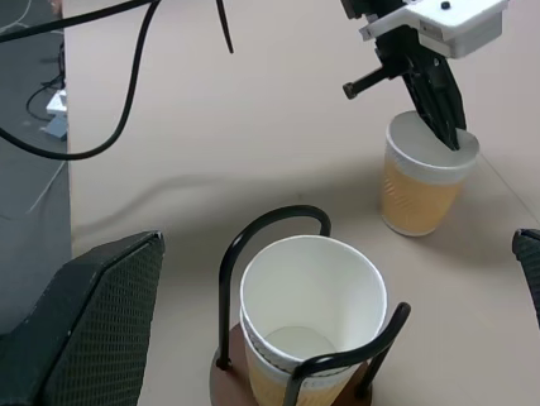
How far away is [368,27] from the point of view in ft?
1.149

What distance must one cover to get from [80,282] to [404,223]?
353mm

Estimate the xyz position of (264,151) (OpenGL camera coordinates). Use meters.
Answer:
(-0.005, 0.049, -0.476)

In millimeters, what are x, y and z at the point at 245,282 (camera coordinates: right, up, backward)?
(-12, -39, -246)

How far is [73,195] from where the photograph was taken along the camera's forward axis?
424 millimetres

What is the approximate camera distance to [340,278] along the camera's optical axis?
0.854 feet

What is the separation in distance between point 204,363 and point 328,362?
0.435 feet

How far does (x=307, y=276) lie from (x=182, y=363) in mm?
115

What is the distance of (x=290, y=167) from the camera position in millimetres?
461

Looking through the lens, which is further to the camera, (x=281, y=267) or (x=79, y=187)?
(x=79, y=187)

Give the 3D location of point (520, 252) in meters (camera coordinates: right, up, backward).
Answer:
(0.051, -0.010, -0.101)

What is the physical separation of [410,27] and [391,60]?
3.2 centimetres

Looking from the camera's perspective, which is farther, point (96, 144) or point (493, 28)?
point (96, 144)

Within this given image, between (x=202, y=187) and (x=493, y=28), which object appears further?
(x=202, y=187)

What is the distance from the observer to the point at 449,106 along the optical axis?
367 mm

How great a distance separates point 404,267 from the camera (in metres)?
0.392

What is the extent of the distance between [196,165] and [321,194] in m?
0.116

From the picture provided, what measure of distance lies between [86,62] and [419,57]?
37.8 centimetres

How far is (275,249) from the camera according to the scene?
10.01 inches

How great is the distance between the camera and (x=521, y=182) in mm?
470

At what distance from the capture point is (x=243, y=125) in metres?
0.500
